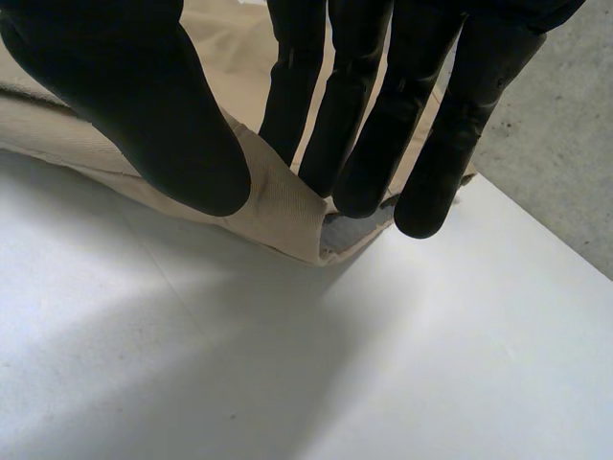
From where this photo was taken, how far away is pixel (362, 425)?
[A] 23.3 cm
[B] 12.0 cm
A
Taking depth into account, what's the distance between pixel (599, 17) and pixel (362, 425)?
[A] 162.9 cm
[B] 95.1 cm
[C] 279.1 cm
[D] 55.5 cm
D
which is deeper pixel (402, 398) or pixel (522, 184)
[A] pixel (402, 398)
[B] pixel (522, 184)
B
